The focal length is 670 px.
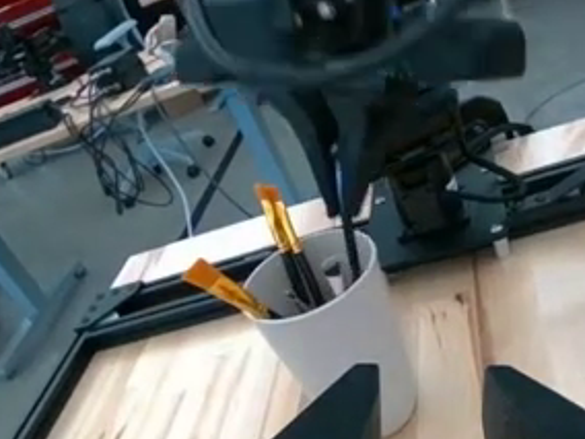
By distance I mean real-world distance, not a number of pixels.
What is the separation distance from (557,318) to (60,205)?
3.99 metres

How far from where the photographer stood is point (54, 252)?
3504 millimetres

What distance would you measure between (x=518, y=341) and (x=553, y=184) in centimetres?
18.2

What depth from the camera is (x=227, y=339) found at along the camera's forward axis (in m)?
0.60

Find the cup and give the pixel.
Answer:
(351,353)

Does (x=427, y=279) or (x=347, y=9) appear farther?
(x=427, y=279)

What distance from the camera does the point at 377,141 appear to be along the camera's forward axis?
36.5 cm

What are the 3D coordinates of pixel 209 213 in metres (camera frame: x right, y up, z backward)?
(-0.371, 0.023, -3.131)

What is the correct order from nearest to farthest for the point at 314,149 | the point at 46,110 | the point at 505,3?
the point at 314,149 < the point at 46,110 < the point at 505,3

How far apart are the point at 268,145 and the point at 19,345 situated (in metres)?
1.27

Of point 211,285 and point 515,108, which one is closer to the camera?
point 211,285

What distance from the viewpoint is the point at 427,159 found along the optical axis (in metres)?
0.53

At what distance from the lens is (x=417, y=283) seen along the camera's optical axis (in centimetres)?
55.0

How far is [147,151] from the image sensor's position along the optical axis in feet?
12.78

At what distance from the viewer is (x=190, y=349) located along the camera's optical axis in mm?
612

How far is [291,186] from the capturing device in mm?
2458

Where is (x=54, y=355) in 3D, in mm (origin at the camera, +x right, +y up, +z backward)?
(-894, -520, -2609)

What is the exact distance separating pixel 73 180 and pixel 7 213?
0.44 m
